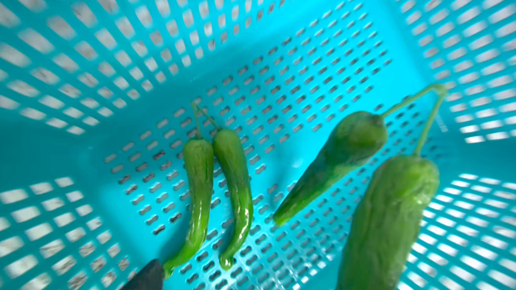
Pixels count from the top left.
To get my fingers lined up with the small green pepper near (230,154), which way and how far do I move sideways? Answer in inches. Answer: left by 0.5 inches
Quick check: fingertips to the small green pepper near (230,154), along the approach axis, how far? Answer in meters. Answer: about 0.071 meters
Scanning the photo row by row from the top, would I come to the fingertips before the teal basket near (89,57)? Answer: no
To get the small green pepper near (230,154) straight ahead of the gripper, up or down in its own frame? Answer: up
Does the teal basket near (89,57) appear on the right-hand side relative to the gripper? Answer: no
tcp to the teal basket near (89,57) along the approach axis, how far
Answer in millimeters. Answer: about 52 millimeters
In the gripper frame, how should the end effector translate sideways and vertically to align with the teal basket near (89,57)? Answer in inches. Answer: left by 3.2 inches, up by 3.3 inches
